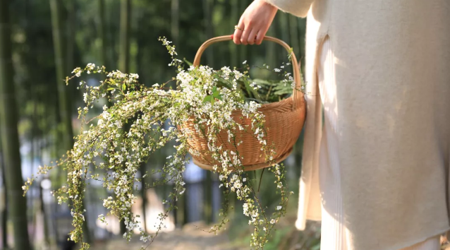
Question: Tell me the width of the basket handle in the real world.
Answer: About 0.8 ft across.

Question: how wide would u say the woven wicker basket is
Answer: Roughly 1.0 ft.

Question: The woven wicker basket seen at (x=275, y=124) and the basket handle seen at (x=266, y=38): distance?
Answer: It comes to 0.7 ft.

